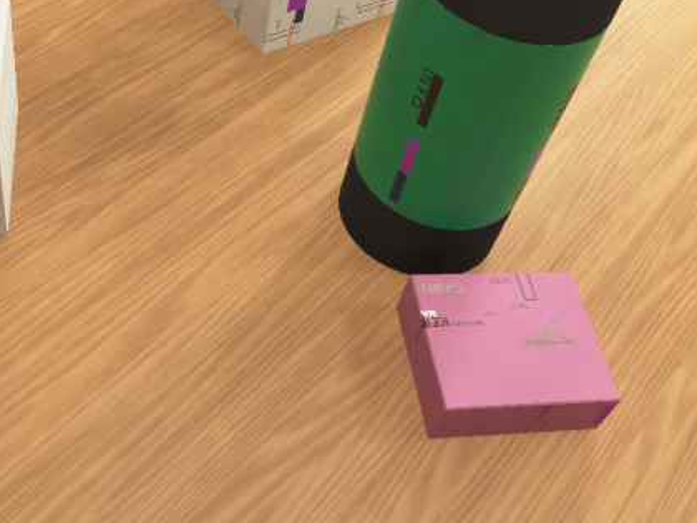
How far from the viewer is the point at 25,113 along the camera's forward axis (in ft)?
1.635

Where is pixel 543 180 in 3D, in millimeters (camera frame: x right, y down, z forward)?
(113, -47, 550)

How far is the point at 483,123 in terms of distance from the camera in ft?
1.315

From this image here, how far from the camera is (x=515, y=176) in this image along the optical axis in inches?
17.25

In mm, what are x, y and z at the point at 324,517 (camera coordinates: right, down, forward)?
(-10, 106, 398)

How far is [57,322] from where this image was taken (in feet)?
1.399

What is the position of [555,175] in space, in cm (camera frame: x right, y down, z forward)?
(12.1, -5.1, 55.5)

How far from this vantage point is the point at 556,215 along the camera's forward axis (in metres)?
0.535

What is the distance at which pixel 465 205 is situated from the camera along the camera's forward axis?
1.452ft

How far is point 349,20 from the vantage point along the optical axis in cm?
59.4

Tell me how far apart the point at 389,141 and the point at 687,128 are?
26.4 centimetres

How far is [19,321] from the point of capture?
423 millimetres

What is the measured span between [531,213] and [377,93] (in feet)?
0.463

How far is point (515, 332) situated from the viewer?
44.2cm
